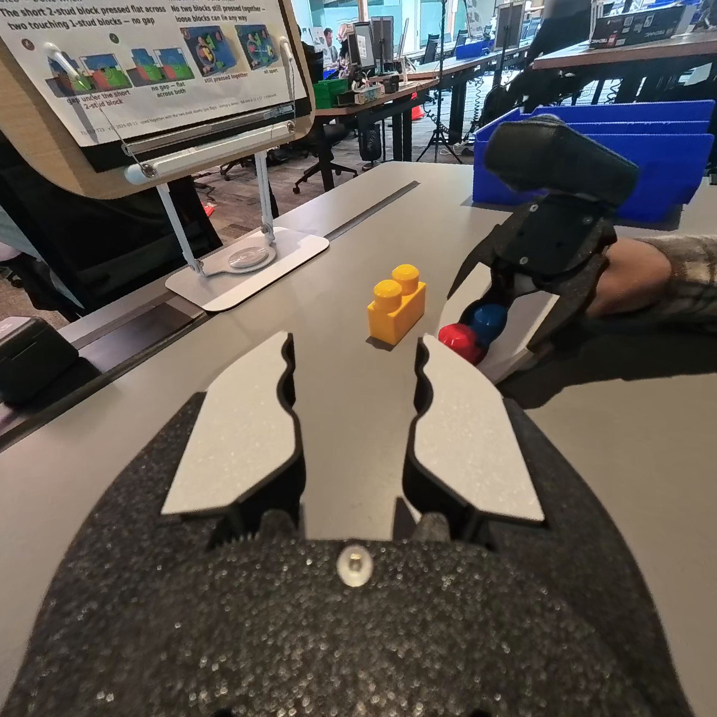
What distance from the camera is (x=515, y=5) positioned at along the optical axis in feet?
9.067

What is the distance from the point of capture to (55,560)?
0.657ft

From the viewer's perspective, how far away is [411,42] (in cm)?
494.7

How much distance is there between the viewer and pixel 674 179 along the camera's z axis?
0.377 metres

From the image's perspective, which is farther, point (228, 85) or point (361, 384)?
point (228, 85)

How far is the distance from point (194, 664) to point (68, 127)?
388 millimetres

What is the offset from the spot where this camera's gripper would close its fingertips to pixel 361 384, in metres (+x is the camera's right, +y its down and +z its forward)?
(0.003, 0.034, 0.132)

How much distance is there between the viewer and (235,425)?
0.079m

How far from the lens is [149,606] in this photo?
0.146ft

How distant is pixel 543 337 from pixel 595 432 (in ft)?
0.272

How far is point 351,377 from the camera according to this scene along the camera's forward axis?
0.283 meters

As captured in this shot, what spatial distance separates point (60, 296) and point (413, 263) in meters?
1.168

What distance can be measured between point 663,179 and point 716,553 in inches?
17.47

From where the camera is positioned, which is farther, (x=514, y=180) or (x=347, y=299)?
(x=347, y=299)

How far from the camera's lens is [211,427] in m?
0.078

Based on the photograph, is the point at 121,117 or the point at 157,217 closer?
the point at 121,117

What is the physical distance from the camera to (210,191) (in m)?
3.624

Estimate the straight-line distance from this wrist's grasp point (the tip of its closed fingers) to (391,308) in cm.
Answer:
14.6

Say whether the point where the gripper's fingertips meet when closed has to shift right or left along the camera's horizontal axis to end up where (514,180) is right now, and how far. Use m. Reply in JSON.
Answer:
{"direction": "right", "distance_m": 0.087}

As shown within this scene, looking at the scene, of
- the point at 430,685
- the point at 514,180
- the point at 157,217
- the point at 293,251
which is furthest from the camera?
the point at 157,217

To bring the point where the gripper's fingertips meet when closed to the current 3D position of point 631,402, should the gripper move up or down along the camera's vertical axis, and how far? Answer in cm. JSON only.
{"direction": "down", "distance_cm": 4.4}

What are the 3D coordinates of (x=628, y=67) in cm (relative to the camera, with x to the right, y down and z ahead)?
(106.5, -114.9, 118.6)

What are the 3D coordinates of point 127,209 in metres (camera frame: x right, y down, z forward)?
(-0.700, -0.451, 0.910)

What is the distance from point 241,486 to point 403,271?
0.266m

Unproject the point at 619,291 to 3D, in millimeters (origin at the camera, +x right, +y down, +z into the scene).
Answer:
(187, -48, 215)

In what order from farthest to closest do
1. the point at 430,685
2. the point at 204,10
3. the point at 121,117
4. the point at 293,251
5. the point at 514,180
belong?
the point at 293,251 > the point at 204,10 > the point at 121,117 > the point at 514,180 > the point at 430,685

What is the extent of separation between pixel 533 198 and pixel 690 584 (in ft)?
1.646
